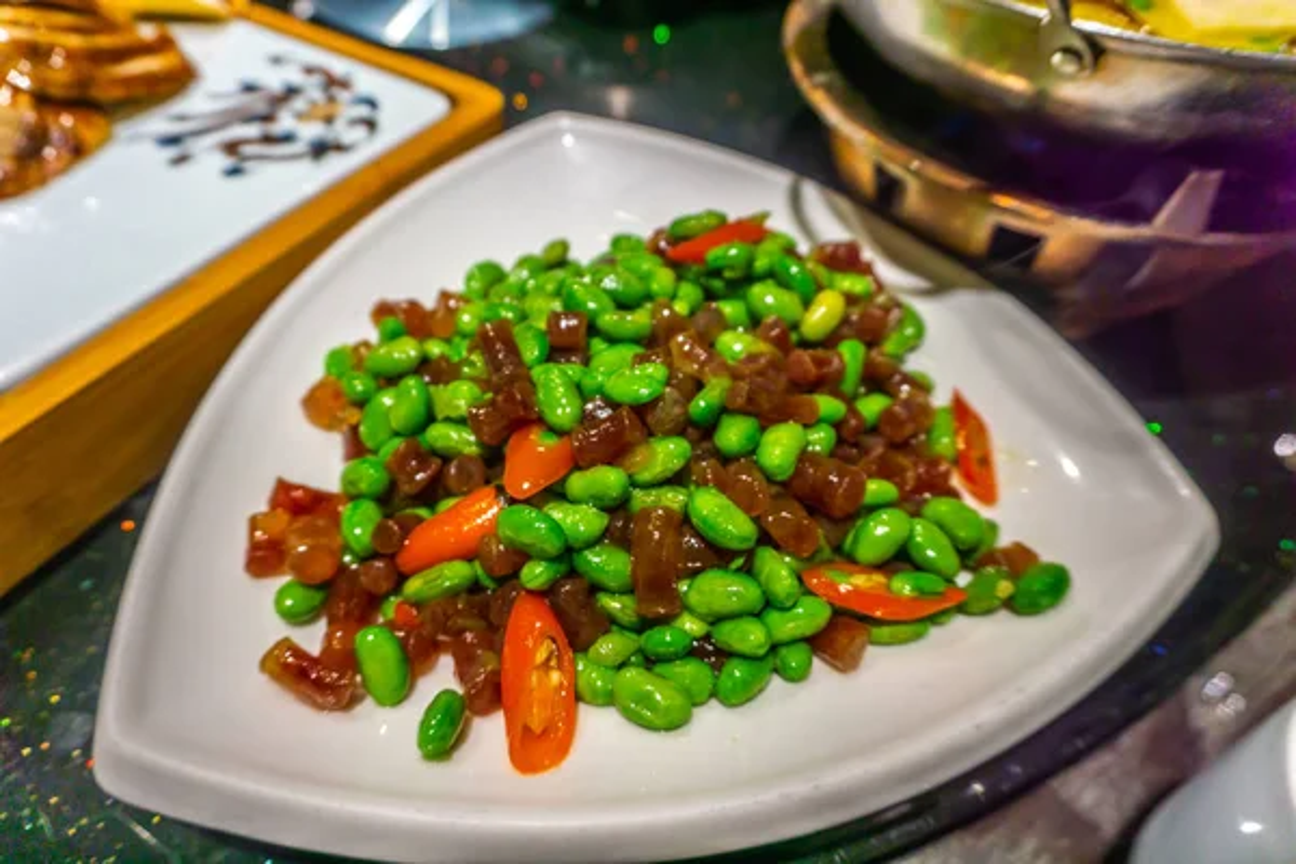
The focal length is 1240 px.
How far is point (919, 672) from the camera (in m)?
0.23
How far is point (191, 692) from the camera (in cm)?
21.8
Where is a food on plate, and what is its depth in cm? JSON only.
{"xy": [636, 489], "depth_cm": 22.8}
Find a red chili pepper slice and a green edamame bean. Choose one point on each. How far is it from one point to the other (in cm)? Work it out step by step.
Red chili pepper slice: at (536, 687), depth ≈ 21.7 cm
Green edamame bean: at (383, 666), depth ≈ 21.9 cm
Difference across the image ≈ 2.7 cm
Depth difference = 21.9 - 21.7 = 0.2 cm
Distance = sqrt(difference across the image^2 + depth difference^2) = sqrt(2.7^2 + 0.2^2) = 2.7 cm
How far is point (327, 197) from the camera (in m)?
0.30
